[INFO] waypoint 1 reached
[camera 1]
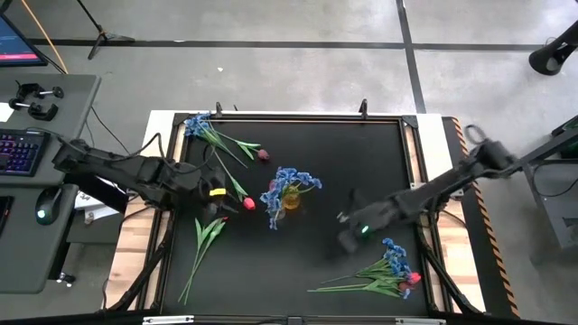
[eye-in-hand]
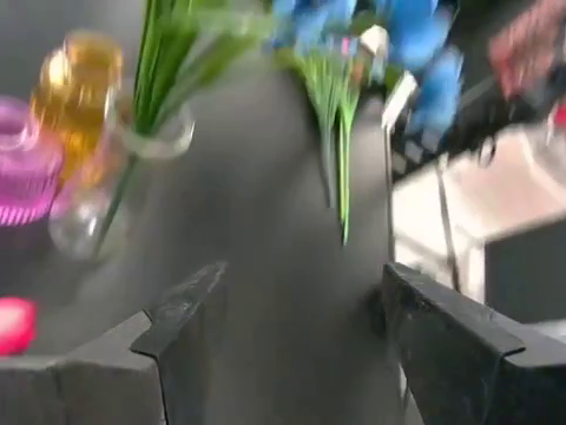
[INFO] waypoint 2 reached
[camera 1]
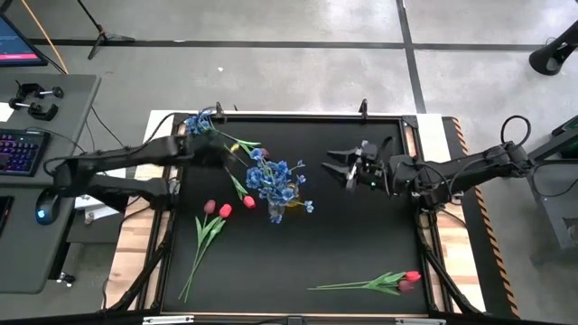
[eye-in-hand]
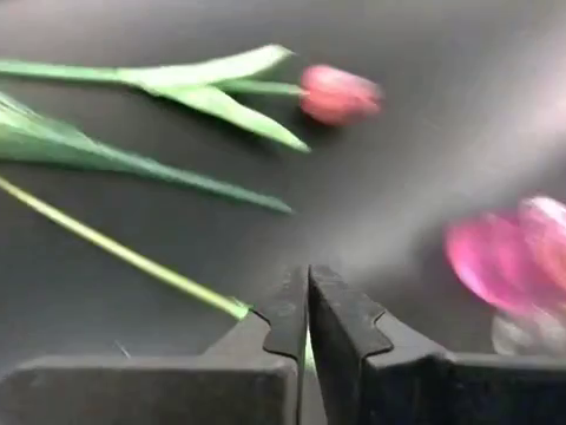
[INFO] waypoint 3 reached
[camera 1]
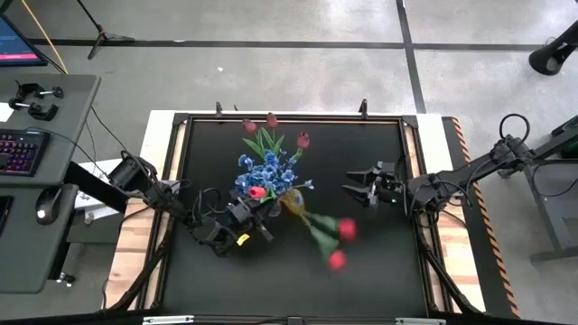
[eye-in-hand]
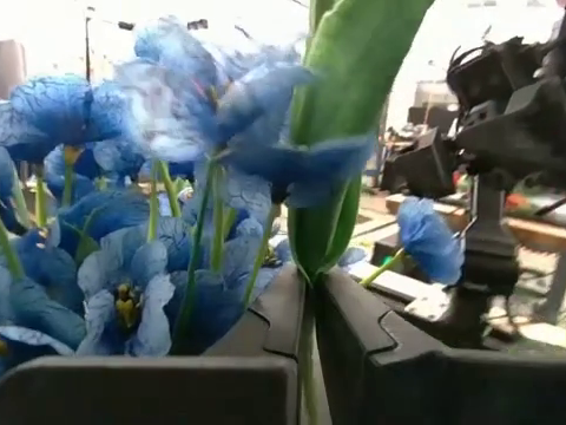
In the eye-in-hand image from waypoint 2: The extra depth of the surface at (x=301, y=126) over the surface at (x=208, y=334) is 4 centimetres.
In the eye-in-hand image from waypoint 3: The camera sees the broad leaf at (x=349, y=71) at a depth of 9 centimetres.
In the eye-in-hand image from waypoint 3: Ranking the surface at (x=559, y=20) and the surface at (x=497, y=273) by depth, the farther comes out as the surface at (x=497, y=273).
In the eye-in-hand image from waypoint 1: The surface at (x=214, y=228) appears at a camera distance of 37 centimetres.
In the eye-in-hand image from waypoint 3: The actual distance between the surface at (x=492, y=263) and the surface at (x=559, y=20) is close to 31 centimetres.
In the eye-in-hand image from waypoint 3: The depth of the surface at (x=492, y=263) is 52 centimetres.
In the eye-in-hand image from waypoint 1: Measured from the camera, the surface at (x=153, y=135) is 20 centimetres away.
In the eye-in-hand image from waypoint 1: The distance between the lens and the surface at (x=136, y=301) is 30 centimetres.
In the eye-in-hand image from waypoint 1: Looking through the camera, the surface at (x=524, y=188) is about 366 centimetres away.
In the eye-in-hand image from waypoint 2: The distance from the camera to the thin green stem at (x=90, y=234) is 22 centimetres.
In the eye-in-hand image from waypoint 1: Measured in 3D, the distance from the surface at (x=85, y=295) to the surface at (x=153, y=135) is 15 centimetres.
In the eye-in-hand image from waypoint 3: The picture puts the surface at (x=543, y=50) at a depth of 32 centimetres.
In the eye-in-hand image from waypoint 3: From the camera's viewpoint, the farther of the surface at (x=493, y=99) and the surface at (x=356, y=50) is the surface at (x=493, y=99).
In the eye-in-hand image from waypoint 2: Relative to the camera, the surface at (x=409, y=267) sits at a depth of 26 centimetres.
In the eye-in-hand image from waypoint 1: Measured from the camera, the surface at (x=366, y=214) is 52 centimetres away.
